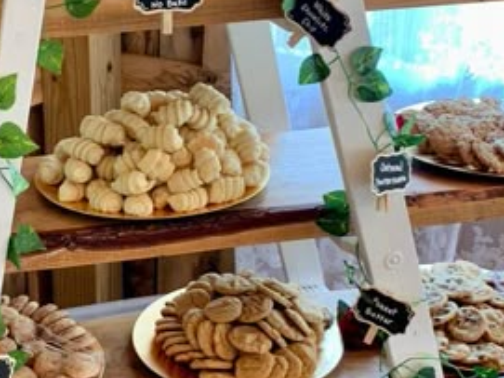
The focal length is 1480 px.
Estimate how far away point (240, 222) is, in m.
1.892
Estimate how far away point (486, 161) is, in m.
1.943
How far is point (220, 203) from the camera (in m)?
1.907
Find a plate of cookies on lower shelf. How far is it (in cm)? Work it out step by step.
Pixel: (157, 159)
Edge pixels: (36, 175), (265, 144)
Size in the image = sqrt((265 - 36)^2 + (175 - 144)^2) = 231 px
Physical size: about 30.0 cm
Depth = focal length * physical size / size in the image = 1480 * 30.0 / 231 = 192.2 cm
